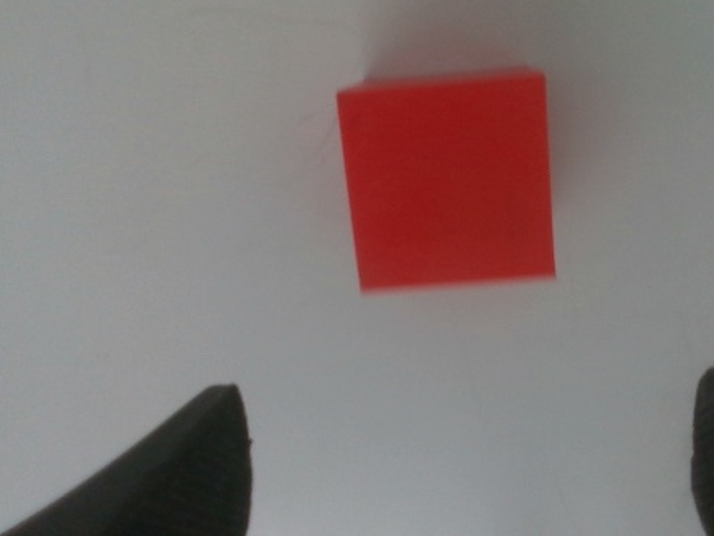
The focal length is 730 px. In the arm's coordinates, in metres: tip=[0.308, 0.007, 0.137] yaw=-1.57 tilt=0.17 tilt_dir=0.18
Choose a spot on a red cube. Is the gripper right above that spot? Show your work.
Red cube: at (449, 178)
Spot straight below the gripper: (480, 261)
Gap right in the picture: about -0.006 m
Gap up in the picture: about 0.033 m
Picture right, in the arm's axes = (cos(yaw), sin(yaw)) = (cos(-1.57), sin(-1.57)) = (0.001, -1.000)
Picture up, in the arm's axes = (-sin(yaw), cos(yaw)) = (1.000, 0.001)
Move = gap right * picture right + gap up * picture up = -0.006 * (0.001, -1.000) + 0.033 * (1.000, 0.001) = (0.033, 0.006) m
Target = tip + move = (0.308, 0.007) + (0.033, 0.006) = (0.341, 0.013) m
Length of the move = sqrt(0.033^2 + 0.006^2) = 0.034 m
Lined up (within 0.02 m)? 0.034 >= 0.02, so no
